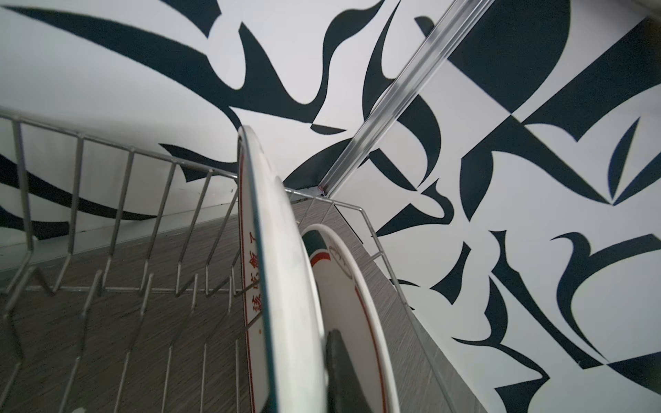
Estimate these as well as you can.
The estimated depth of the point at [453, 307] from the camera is 43.2 cm.
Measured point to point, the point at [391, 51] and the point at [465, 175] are 22.0 cm apart.
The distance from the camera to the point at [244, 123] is 26.7 cm.
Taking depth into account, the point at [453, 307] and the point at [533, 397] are 16.3 cm apart.
